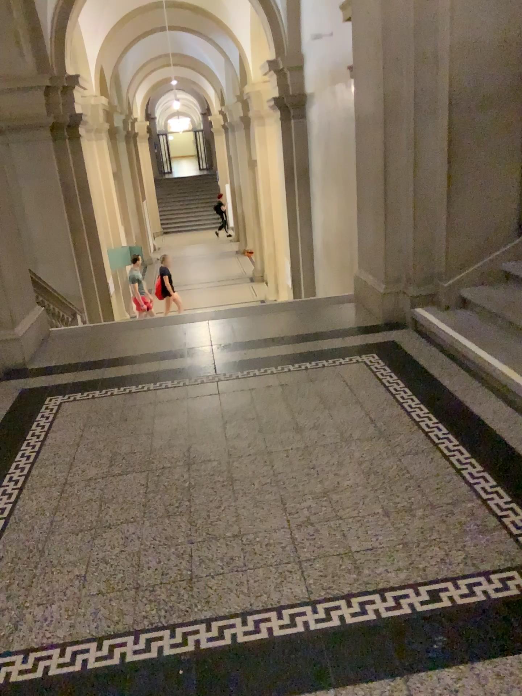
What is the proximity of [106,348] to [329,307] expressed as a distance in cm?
184

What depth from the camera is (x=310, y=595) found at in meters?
1.99

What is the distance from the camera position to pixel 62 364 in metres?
4.40

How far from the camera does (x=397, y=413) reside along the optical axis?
3180mm

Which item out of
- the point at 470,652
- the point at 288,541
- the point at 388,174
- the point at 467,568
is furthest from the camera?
the point at 388,174

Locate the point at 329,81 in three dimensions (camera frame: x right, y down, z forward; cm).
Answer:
(59, -220, 492)

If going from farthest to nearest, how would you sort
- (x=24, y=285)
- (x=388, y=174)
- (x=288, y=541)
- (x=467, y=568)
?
(x=24, y=285), (x=388, y=174), (x=288, y=541), (x=467, y=568)

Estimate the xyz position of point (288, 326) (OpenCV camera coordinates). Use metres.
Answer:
(0.23, -0.11, 4.61)

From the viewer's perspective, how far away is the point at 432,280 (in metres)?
4.45

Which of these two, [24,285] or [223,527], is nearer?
[223,527]

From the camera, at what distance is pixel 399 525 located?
2.29 meters

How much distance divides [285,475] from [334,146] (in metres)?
3.29

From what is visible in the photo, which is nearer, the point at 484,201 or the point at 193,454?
the point at 193,454

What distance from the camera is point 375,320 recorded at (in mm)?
4594

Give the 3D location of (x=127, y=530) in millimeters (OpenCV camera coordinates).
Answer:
(-552, 794, 2418)

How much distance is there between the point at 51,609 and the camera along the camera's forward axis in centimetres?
203

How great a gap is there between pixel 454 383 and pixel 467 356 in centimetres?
22

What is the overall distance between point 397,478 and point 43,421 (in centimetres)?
213

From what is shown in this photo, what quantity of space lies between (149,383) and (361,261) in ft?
6.72

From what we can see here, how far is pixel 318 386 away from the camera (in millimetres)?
3635

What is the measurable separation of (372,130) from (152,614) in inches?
151

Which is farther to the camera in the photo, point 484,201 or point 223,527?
point 484,201

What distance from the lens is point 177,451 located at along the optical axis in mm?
3018
